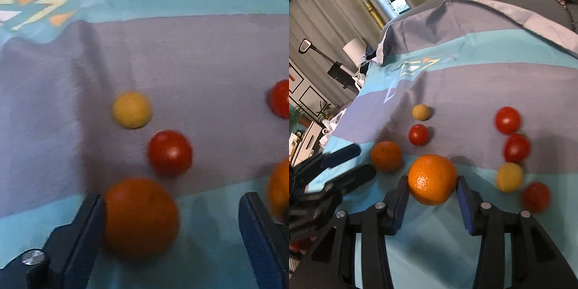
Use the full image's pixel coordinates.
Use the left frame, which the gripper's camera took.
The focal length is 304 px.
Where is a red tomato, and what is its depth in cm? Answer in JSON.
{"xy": [170, 152], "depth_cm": 17.9}
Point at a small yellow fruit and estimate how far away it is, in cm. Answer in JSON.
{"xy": [131, 109], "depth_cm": 19.9}
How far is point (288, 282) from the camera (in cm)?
6.7
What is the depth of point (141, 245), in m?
0.131
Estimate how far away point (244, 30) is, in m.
0.280
